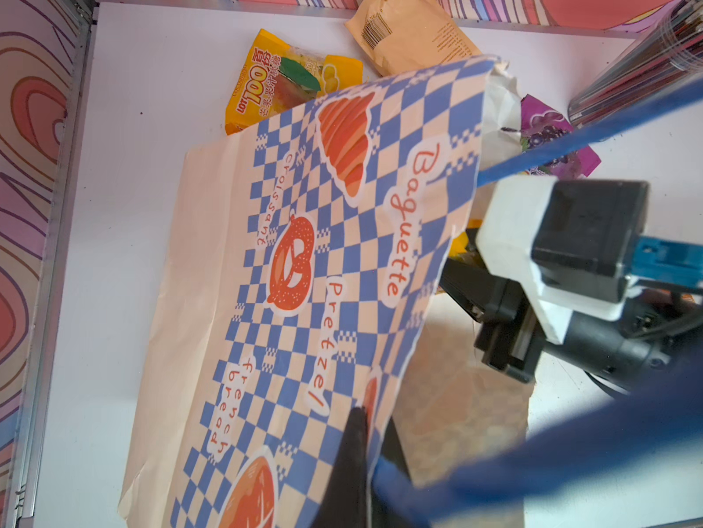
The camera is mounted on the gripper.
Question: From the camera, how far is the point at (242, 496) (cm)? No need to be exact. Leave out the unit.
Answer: 14

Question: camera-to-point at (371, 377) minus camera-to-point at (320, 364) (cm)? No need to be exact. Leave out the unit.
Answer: -3

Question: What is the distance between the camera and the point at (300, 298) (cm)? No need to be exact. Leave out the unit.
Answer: 15

